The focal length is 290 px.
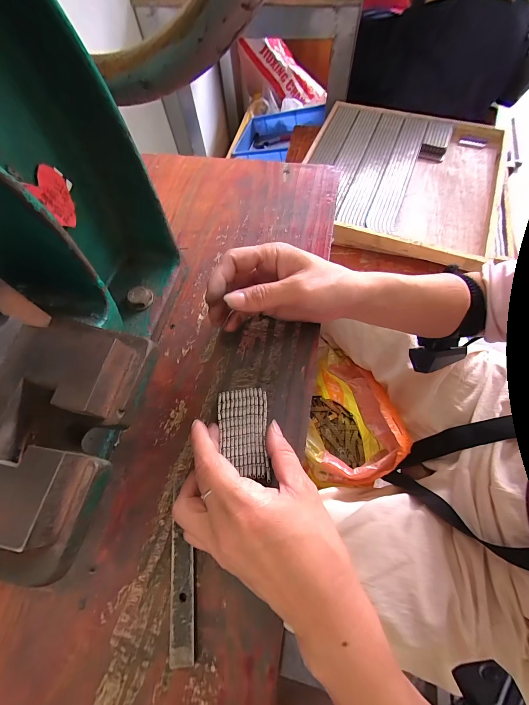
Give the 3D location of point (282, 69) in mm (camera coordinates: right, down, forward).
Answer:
(69, -1087, 1105)

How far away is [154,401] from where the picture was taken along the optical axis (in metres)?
0.249

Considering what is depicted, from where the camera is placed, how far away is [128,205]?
0.251 meters

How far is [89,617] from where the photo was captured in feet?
0.626

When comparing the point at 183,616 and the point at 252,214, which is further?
the point at 252,214

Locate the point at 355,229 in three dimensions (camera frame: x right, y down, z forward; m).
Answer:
(0.168, -0.227, 0.532)

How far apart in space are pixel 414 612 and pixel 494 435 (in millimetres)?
220

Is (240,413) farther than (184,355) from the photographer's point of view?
No

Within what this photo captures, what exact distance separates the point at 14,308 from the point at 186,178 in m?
0.295

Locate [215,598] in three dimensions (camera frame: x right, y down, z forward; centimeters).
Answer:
(-3.3, 16.3, 19.1)

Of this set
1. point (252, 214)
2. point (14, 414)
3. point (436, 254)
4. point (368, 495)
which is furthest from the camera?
point (436, 254)

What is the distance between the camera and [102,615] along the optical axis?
19.1cm

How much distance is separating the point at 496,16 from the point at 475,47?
52 mm

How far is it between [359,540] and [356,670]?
20.7 centimetres

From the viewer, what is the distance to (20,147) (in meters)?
0.183

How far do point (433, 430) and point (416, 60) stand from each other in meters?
0.881

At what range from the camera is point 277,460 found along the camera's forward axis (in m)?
0.201

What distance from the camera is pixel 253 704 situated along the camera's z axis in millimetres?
169

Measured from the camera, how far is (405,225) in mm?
538

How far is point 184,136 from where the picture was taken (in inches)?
39.75

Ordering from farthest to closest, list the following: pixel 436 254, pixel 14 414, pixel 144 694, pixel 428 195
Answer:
pixel 428 195 → pixel 436 254 → pixel 144 694 → pixel 14 414

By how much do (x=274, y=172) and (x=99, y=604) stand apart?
1.481 feet

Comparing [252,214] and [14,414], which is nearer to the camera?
[14,414]
